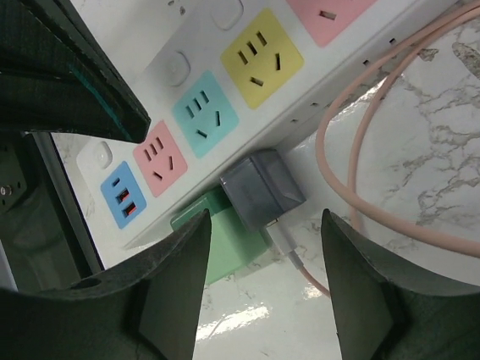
Q1. Swinging the camera to the left, is the pink outlet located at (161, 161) lost from view earlier or later than the middle of the current shot?
A1. Later

Q2. Would it be false to say the pink outlet is to the left of the socket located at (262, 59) from the camera's view?
A2. No

